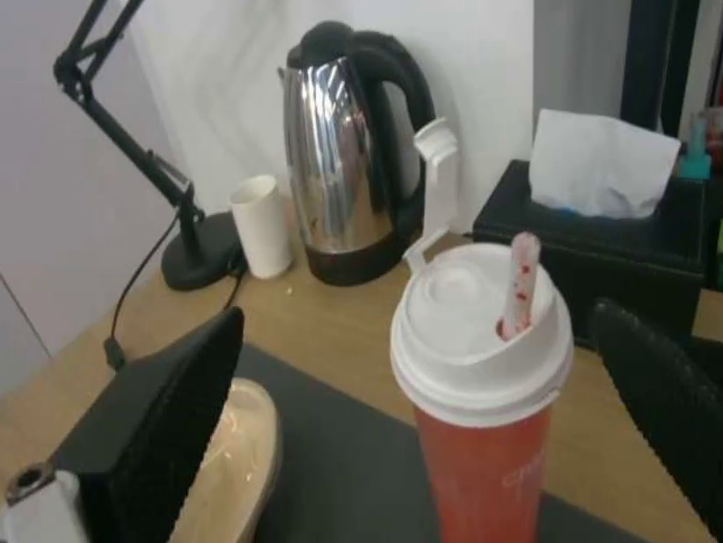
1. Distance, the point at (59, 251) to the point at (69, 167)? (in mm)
143 millimeters
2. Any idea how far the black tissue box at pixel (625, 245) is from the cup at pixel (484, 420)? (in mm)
270 millimeters
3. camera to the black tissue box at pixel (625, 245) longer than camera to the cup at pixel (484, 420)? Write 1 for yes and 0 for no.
1
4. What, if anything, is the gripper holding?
Nothing; its fingers are open
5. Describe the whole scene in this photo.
A wooden desk with a dark mat holds a red drink with a white lid and a straw, along with a cream-coloured dish. Behind them are a black desk lamp, a small white cup, a shiny metal kettle with a black handle, and a black tissue box against a pale wall. Dark gripper fingers reach in from the left and right edges.
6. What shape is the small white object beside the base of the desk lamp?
Roughly cylindrical
